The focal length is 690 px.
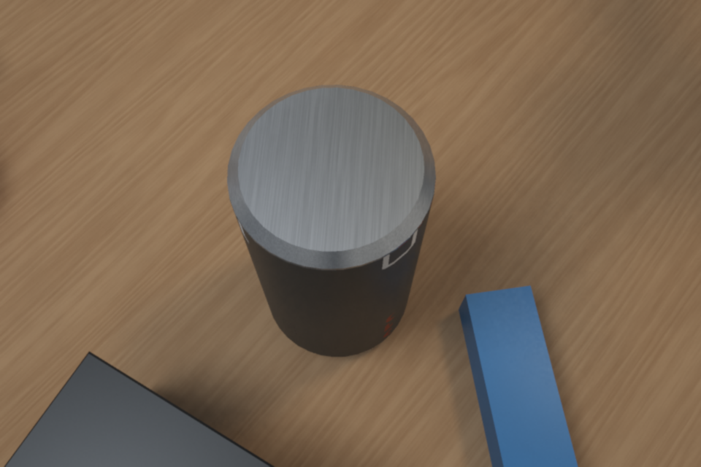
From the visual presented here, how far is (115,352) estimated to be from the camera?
31.4 centimetres

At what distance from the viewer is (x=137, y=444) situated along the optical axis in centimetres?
22.5

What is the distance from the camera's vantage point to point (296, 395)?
30.6 centimetres

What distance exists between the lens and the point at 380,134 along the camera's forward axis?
21.8cm

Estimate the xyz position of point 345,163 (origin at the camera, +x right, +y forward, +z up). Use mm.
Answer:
(-2, 214, 22)

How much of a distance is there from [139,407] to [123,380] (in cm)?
1.1

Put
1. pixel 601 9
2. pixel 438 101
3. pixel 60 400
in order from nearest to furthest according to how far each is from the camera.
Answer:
1. pixel 60 400
2. pixel 438 101
3. pixel 601 9

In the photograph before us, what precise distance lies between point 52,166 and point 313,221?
206 millimetres

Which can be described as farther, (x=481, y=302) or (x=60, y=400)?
(x=481, y=302)

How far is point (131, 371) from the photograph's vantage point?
310 millimetres

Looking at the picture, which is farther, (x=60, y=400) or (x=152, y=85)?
(x=152, y=85)

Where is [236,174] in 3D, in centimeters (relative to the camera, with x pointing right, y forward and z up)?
(-3.5, 21.3, 1.8)

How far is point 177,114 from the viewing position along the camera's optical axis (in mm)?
365

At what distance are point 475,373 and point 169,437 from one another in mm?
139

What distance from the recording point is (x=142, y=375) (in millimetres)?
310

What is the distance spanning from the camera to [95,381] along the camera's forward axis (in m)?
0.234

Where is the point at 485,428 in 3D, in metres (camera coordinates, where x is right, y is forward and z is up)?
(0.058, 0.298, -0.085)

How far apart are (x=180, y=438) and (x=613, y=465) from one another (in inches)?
7.26

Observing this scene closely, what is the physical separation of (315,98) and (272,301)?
3.41 inches

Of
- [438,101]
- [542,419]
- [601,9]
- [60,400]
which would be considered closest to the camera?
[60,400]

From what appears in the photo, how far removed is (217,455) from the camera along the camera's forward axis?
0.735 feet

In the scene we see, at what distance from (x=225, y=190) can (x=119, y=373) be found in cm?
13.3

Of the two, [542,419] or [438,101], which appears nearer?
[542,419]
